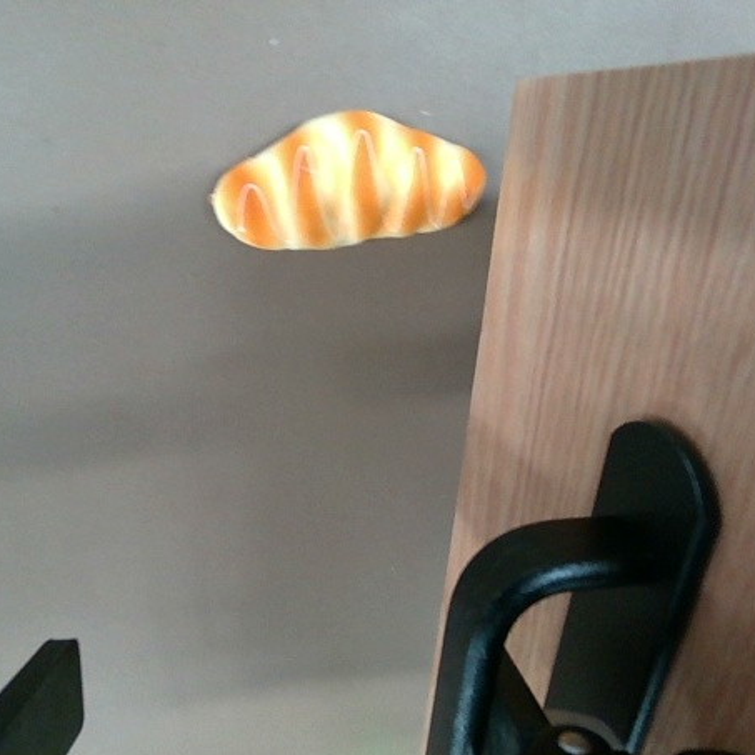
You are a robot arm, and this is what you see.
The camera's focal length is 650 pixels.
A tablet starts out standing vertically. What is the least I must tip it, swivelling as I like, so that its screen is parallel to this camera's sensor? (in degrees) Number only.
66
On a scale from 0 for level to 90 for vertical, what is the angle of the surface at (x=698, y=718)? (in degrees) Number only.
79
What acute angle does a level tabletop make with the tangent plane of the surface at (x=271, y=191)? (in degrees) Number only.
18
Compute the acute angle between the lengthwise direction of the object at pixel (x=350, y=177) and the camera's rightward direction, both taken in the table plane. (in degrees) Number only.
5
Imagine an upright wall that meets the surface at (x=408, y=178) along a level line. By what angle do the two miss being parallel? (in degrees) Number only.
79
